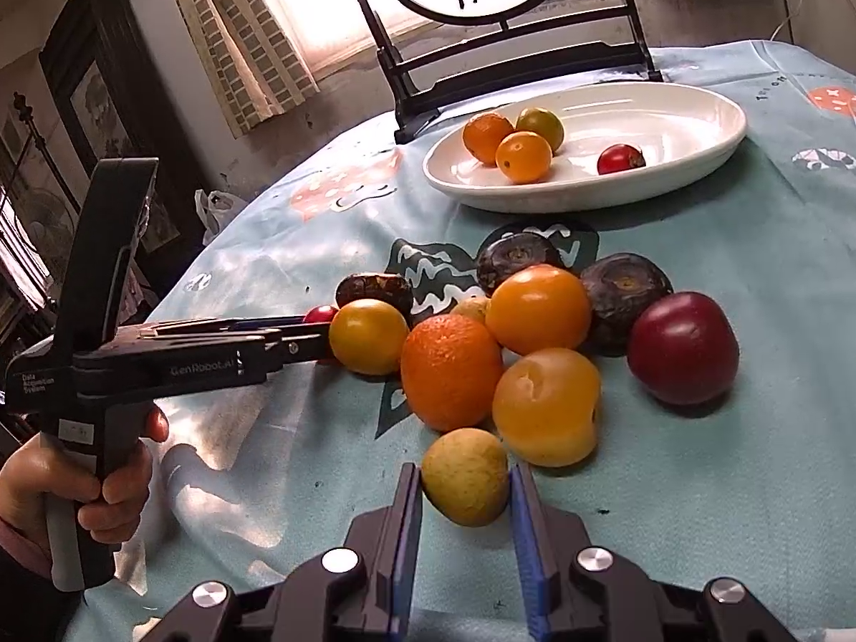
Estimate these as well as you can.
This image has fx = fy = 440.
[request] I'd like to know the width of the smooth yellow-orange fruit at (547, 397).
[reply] 3.3 cm.
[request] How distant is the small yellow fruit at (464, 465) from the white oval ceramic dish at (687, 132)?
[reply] 32.5 cm.
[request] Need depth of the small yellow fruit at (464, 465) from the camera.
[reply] 11.5 cm.
